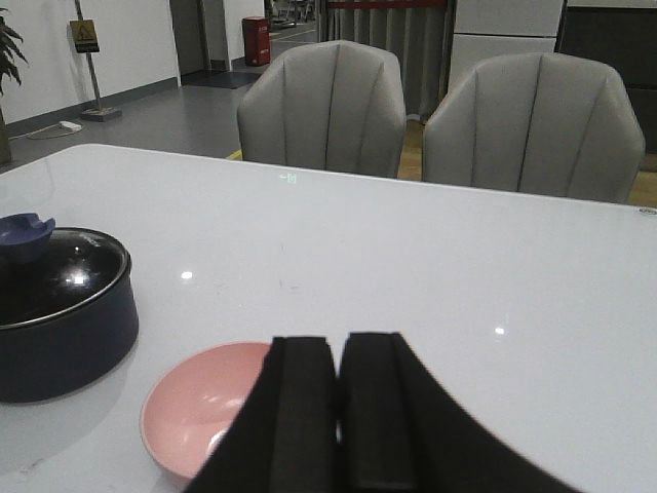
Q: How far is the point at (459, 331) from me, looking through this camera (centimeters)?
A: Approximately 54.5 cm
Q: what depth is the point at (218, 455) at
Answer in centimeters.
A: Approximately 7.5 cm
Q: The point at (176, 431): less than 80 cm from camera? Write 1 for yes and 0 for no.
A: 1
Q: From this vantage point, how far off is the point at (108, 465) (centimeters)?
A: Approximately 39.8 cm
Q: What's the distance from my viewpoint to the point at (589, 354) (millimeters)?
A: Approximately 510 mm
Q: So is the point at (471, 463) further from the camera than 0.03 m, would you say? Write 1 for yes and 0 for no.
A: 1
